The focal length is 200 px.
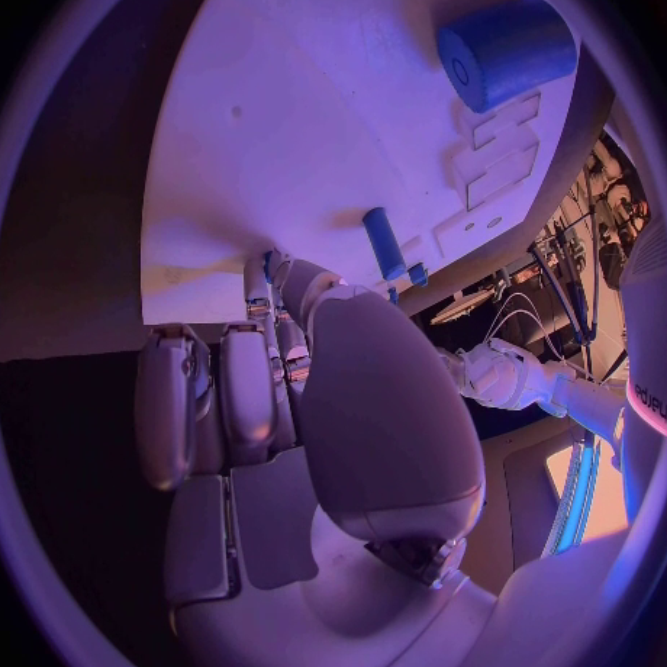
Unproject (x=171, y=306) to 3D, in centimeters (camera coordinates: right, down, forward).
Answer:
(-15.4, -2.0, 14.7)

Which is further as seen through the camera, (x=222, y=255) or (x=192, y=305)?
(x=192, y=305)

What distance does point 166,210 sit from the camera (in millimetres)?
69

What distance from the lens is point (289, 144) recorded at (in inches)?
2.72

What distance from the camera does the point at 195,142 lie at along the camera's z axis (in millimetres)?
50

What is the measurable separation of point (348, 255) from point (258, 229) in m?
0.093

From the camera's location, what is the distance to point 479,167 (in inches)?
3.47

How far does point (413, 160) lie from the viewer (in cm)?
9.9

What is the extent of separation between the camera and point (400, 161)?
98 millimetres

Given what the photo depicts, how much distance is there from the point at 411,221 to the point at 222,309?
0.201m

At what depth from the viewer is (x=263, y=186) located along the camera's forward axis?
0.083 m

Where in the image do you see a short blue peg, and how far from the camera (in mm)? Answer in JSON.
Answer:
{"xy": [380, 242], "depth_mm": 115}

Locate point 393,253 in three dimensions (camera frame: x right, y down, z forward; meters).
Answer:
(0.037, -0.039, 0.112)

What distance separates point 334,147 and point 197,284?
131 mm

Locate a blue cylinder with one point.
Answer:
[502, 51]

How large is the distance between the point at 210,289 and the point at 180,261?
44 mm

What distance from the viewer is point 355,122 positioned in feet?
0.230

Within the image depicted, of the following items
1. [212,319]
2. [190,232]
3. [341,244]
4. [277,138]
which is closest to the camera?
[277,138]

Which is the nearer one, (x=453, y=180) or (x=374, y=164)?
(x=374, y=164)
